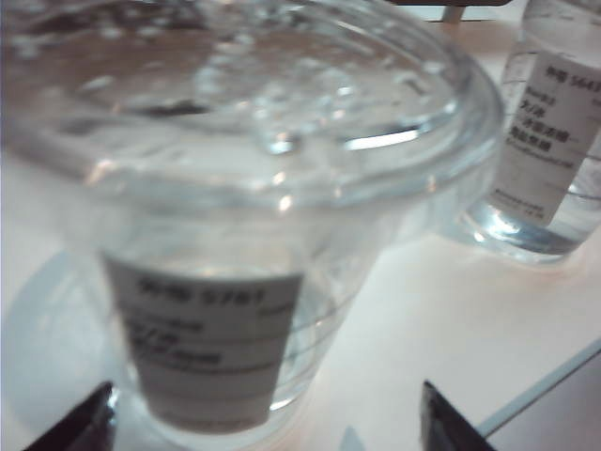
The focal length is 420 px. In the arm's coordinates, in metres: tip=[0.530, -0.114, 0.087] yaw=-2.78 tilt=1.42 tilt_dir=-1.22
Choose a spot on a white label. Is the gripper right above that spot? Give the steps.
White label: pixel (554, 129)
Going straight down, the gripper lands at: (266, 397)
Error right in the image ≈ 0.105 m
Error up in the image ≈ 0.108 m
Image right, in the arm's axes = (cos(yaw), sin(yaw)) = (cos(-2.78), sin(-2.78)) = (-0.935, -0.354)
Image up, in the arm's axes = (-sin(yaw), cos(yaw)) = (0.354, -0.935)
Move = error right × image right + error up × image up = 0.105 × (-0.935, -0.354) + 0.108 × (0.354, -0.935) = (-0.060, -0.138) m
Goal = tip + move = (0.530, -0.114) + (-0.060, -0.138) = (0.470, -0.252) m
Length of the move = √((-0.060)² + (-0.138)²) = 0.150 m
Lined up (within 0.02 m)? 0.150 ≥ 0.02, so no
